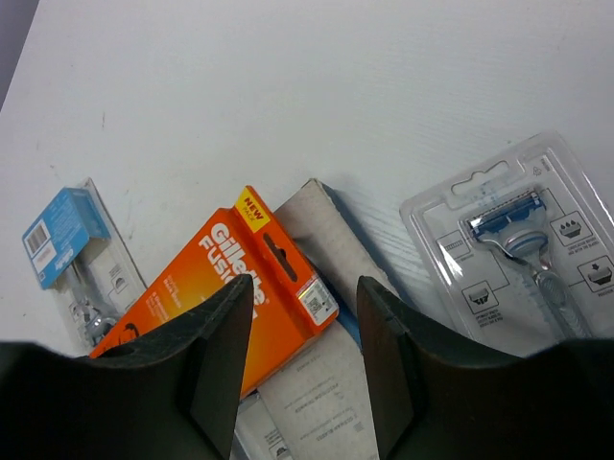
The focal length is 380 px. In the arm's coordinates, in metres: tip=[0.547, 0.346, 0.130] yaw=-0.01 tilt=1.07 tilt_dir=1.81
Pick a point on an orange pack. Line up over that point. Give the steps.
Orange pack: at (242, 240)
Going straight down, the gripper lands at: (373, 280)
Error right in the picture: about -0.064 m
Error up in the picture: about 0.023 m
Picture right, in the arm's axes = (cos(yaw), sin(yaw)) = (cos(-0.01), sin(-0.01)) = (1.000, -0.010)
Picture up, in the arm's axes = (-sin(yaw), cos(yaw)) = (0.010, 1.000)
Move = error right * picture right + error up * picture up = -0.064 * (1.000, -0.010) + 0.023 * (0.010, 1.000) = (-0.064, 0.024) m
New position = tip + move = (0.547, 0.346) + (-0.064, 0.024) = (0.483, 0.370) m
Distance to move = sqrt((-0.064)^2 + 0.024^2) = 0.068 m
Lined up before the move (within 0.02 m)? 0.068 >= 0.02, so no
